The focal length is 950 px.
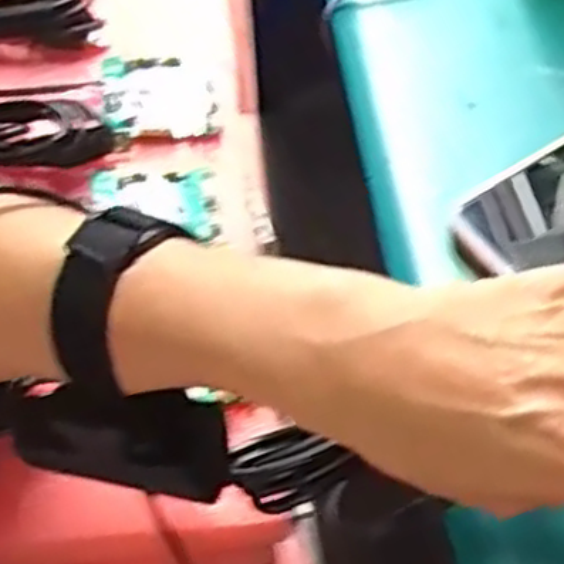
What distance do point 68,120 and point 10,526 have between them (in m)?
0.198

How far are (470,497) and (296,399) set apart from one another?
56 mm

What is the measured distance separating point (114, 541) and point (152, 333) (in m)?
0.130

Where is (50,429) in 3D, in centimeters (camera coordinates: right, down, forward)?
(-7.7, 4.9, 32.4)

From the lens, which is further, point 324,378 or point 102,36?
point 102,36

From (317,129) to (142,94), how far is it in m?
1.133

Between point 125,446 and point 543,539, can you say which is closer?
point 125,446

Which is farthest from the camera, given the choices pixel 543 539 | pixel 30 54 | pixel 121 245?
pixel 30 54

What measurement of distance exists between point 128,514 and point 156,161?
0.610ft

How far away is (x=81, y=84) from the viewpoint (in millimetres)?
505

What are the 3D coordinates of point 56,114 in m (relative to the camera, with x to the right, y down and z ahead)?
(-0.109, -0.081, 0.470)

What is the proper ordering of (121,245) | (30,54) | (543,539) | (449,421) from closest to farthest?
1. (449,421)
2. (121,245)
3. (543,539)
4. (30,54)

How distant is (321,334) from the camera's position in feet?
0.873

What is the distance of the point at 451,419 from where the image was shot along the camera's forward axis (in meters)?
0.252

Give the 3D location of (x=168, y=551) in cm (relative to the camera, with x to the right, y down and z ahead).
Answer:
(-4.6, 11.0, 39.3)

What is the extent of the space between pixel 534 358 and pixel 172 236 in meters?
0.122

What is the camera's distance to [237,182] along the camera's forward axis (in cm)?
48.1

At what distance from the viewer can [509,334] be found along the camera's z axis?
0.851ft

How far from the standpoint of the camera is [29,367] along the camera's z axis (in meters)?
0.323

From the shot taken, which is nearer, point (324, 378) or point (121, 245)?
point (324, 378)

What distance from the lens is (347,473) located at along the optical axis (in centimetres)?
34.7

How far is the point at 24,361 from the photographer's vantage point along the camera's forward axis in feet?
1.057

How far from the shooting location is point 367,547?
3.587 ft
